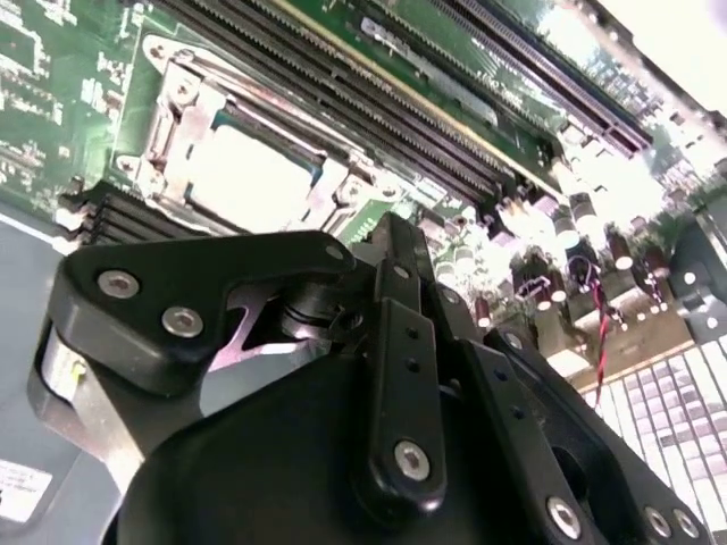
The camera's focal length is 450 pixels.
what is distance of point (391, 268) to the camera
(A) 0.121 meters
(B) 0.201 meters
A
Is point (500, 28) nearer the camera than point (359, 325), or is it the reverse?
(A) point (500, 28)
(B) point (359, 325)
B
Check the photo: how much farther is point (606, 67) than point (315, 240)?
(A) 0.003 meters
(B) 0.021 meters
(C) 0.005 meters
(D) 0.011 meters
B
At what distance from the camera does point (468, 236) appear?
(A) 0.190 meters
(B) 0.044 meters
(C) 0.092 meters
A
